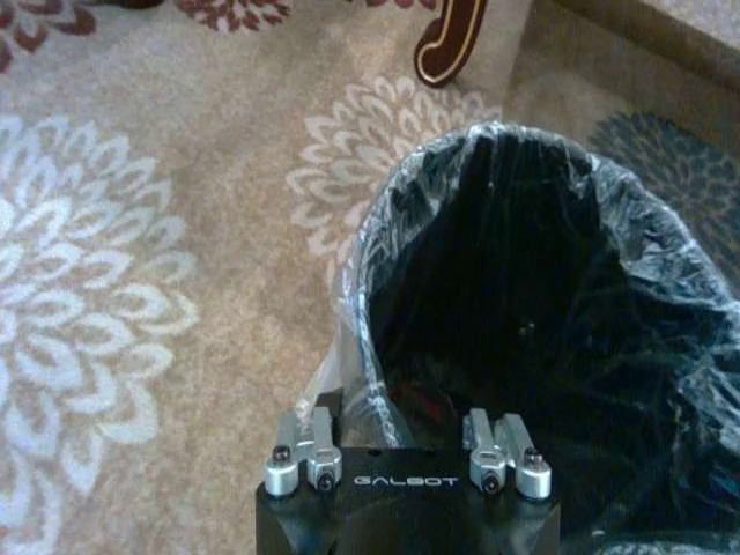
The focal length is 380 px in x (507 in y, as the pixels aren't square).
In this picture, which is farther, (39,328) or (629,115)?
(629,115)

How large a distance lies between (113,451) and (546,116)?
766mm

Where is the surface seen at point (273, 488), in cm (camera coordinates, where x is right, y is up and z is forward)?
(-3.4, -5.3, 12.5)

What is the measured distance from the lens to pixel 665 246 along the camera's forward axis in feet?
0.751

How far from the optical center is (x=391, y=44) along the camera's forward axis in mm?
721

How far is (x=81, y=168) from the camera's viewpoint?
0.487 m

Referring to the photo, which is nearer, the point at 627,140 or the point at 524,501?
the point at 524,501

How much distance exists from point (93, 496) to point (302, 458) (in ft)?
1.076

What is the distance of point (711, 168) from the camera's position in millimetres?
732

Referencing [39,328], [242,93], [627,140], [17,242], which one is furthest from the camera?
[627,140]

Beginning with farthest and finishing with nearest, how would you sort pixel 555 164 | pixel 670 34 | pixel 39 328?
pixel 670 34 → pixel 39 328 → pixel 555 164

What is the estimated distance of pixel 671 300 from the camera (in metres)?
0.226

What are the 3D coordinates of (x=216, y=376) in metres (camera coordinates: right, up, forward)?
(-0.173, -0.080, 0.407)

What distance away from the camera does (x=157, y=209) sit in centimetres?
48.1

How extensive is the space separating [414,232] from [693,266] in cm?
16.5

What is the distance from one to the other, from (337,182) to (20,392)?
0.398 meters

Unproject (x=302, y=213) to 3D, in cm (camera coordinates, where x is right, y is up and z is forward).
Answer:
(-10.1, 6.7, 51.9)

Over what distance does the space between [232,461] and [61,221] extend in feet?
1.024

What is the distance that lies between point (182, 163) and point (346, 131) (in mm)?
244

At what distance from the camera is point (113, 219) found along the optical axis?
0.465m

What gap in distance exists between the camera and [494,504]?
126mm

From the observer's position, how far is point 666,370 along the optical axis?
23.0cm

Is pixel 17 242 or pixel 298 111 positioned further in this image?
pixel 298 111
